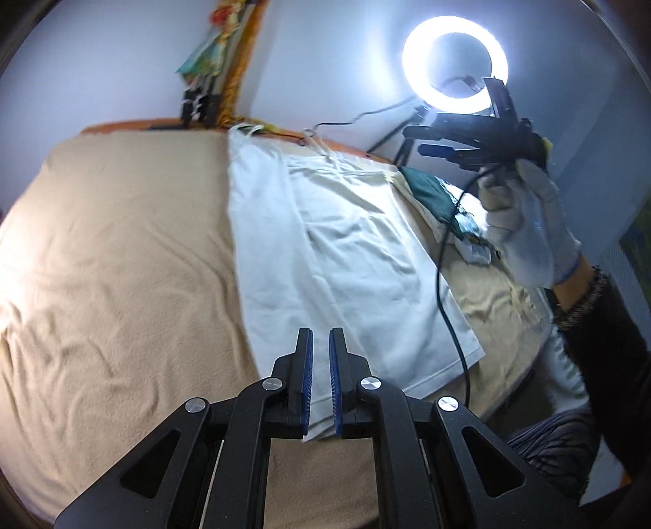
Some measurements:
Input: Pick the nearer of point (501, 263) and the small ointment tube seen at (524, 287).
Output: not in the image
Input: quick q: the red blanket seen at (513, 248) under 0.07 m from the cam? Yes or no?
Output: no red blanket in this image
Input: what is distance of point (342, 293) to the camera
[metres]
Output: roughly 0.249 m
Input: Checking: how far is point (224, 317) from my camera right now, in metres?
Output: roughly 0.189 m
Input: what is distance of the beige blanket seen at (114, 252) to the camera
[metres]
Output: roughly 0.174 m
